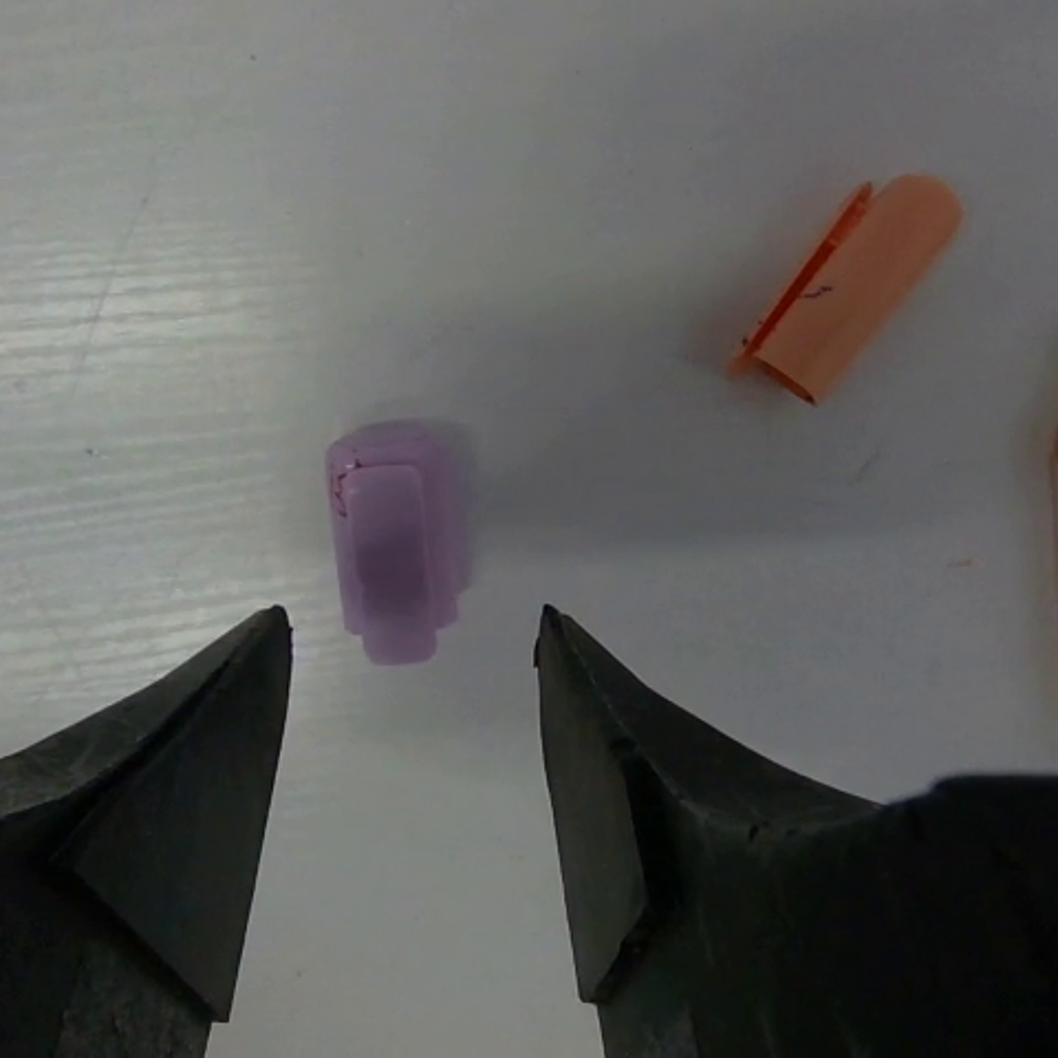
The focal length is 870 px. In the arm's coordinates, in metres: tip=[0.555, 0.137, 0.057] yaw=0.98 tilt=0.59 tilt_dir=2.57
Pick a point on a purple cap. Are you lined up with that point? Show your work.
Purple cap: at (391, 474)
Going straight down, the gripper lands at: (416, 591)
Error right in the picture ≈ -0.003 m
Error up in the picture ≈ 0.023 m
Picture right, in the arm's axes = (cos(yaw), sin(yaw)) = (cos(0.98), sin(0.98)) = (0.557, 0.830)
Picture up, in the arm's axes = (-sin(yaw), cos(yaw)) = (-0.830, 0.557)
Move = error right × picture right + error up × picture up = -0.003 × (0.557, 0.830) + 0.023 × (-0.830, 0.557) = (-0.021, 0.010) m
Target = tip + move = (0.555, 0.137) + (-0.021, 0.010) = (0.534, 0.147) m
Distance to move = √((-0.021)² + 0.010²) = 0.023 m
Lined up (within 0.02 m)? 0.023 ≥ 0.02, so no
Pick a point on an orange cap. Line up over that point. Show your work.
Orange cap: at (887, 236)
Going straight down, the gripper lands at: (416, 591)
Error right in the picture ≈ 0.081 m
Error up in the picture ≈ 0.065 m
Picture right, in the arm's axes = (cos(yaw), sin(yaw)) = (cos(0.98), sin(0.98)) = (0.557, 0.830)
Picture up, in the arm's axes = (-sin(yaw), cos(yaw)) = (-0.830, 0.557)
Move = error right × picture right + error up × picture up = 0.081 × (0.557, 0.830) + 0.065 × (-0.830, 0.557) = (-0.009, 0.103) m
Target = tip + move = (0.555, 0.137) + (-0.009, 0.103) = (0.546, 0.240) m
Distance to move = √((-0.009)² + 0.103²) = 0.103 m
Lined up before moving (within 0.02 m)? 0.103 ≥ 0.02, so no
